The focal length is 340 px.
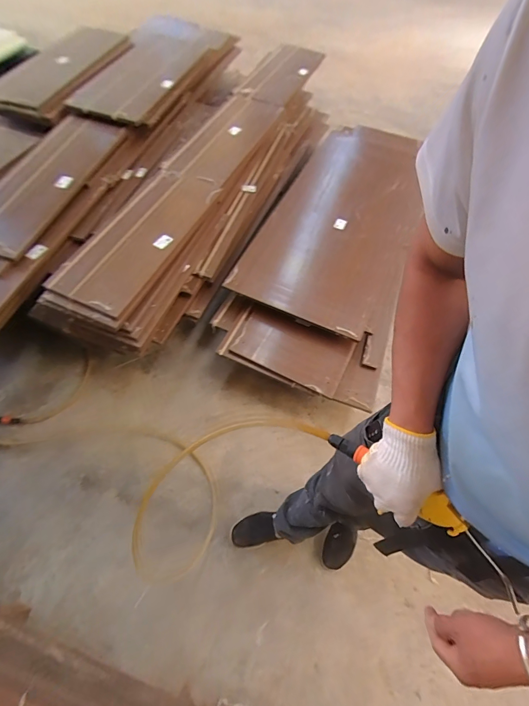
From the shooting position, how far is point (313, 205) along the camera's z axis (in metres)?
1.549

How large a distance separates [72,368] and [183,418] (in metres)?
0.486

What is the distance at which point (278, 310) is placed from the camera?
1.230m

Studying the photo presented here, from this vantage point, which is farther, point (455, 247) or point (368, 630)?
point (368, 630)

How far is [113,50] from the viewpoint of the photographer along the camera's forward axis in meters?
1.618

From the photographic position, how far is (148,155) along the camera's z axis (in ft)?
4.712

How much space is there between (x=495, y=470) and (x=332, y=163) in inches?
64.88

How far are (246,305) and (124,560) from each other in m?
0.936

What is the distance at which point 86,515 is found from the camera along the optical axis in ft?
3.558

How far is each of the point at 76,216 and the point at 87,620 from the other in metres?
1.277

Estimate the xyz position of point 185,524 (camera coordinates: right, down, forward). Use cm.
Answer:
(-25.6, 55.9, 109.9)

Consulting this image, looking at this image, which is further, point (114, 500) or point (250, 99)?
point (250, 99)

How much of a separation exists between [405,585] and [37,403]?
4.611ft

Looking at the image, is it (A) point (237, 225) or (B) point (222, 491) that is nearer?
(B) point (222, 491)

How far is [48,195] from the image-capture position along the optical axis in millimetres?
1247

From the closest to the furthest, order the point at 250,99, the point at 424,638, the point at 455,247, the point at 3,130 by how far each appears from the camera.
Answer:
the point at 455,247
the point at 424,638
the point at 3,130
the point at 250,99

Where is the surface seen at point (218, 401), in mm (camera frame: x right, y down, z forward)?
(-178, 189, 1315)

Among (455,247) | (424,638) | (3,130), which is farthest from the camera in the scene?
(3,130)

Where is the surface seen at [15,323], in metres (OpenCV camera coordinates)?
(-0.861, -0.100, 1.166)

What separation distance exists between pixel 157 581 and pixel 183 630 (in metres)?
0.149

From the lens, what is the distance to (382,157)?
1.736 metres

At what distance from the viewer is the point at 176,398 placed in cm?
131.5

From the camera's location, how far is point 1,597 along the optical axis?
0.979 meters
